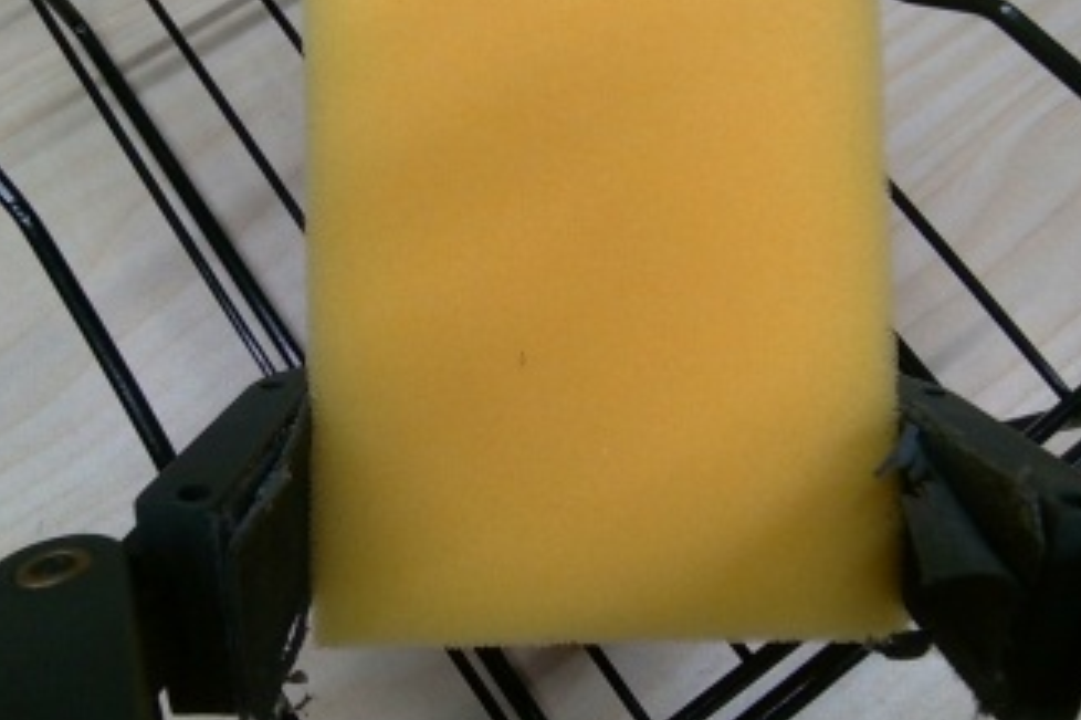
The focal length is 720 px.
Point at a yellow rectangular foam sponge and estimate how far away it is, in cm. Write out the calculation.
Pixel: (601, 360)
Edge pixels: (308, 312), (885, 300)
Size in the image = sqrt((885 - 308)^2 + (312 - 300)^2) = 577 px
True size ≈ 6.9 cm
Depth = focal length * true size / size in the image = 720 * 6.9 / 577 = 8.6 cm
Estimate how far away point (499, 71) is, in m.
0.09
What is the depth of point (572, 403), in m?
0.08
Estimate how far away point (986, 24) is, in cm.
17.0
